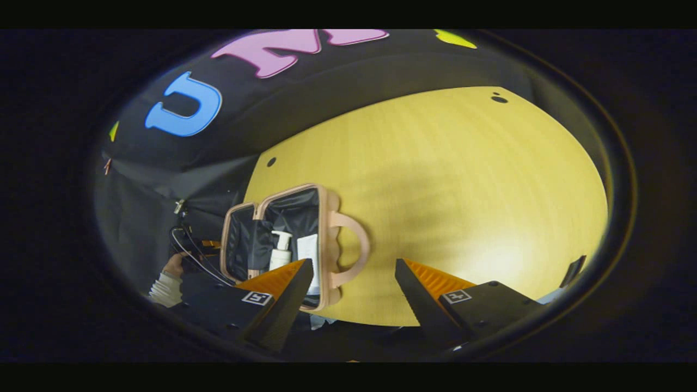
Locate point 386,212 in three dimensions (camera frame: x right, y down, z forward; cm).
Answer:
(7.1, 0.7, 31.0)

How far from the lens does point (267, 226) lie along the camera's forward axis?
1.267 feet

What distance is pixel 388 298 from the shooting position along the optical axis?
0.800ft

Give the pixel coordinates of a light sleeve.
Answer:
[166,280]

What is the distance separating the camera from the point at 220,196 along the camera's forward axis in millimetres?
615

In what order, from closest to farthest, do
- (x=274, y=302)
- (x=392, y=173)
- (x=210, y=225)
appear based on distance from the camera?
(x=274, y=302), (x=392, y=173), (x=210, y=225)

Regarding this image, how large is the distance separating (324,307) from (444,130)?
49.4 centimetres

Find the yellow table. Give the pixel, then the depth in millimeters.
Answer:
[446,185], 266 millimeters

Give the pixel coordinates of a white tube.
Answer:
(309, 255)

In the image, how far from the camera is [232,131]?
0.45 meters

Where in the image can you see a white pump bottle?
[280,256]

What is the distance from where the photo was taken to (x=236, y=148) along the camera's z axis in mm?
520

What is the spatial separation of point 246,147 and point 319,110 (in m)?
0.36

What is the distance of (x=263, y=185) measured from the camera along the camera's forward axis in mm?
594

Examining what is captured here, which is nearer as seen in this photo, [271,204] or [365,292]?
[365,292]

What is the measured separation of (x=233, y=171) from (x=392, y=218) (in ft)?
2.33

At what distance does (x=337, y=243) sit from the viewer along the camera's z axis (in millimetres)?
331

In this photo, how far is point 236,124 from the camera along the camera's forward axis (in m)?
0.42

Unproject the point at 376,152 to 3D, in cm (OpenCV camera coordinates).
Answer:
(6.7, -15.7, 37.4)

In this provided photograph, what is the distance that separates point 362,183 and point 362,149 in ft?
0.37

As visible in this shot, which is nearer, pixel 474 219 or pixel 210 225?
pixel 474 219

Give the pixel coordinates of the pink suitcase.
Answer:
(324, 217)
